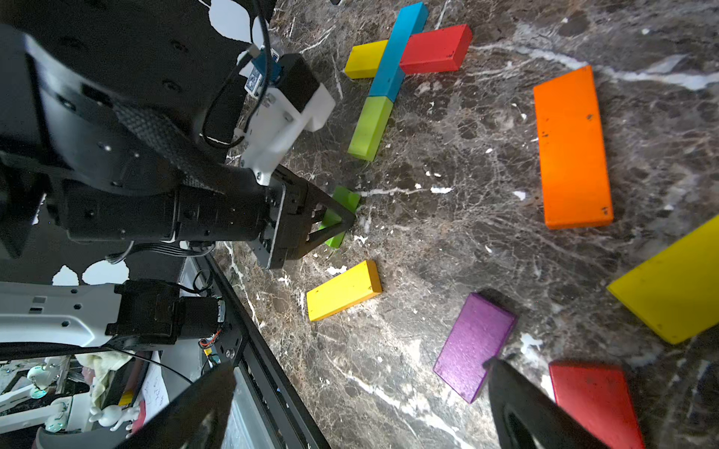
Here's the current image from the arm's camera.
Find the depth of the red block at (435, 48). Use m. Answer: 0.226m from the camera.
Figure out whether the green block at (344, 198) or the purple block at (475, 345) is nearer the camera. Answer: The purple block is closer to the camera.
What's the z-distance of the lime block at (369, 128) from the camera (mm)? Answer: Somewhere near 265mm.
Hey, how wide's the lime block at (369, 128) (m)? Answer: Looks like 0.032m.
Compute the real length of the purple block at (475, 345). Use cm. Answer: 6.7cm end to end.
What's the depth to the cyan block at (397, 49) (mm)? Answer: It's roughly 259mm from the lens.
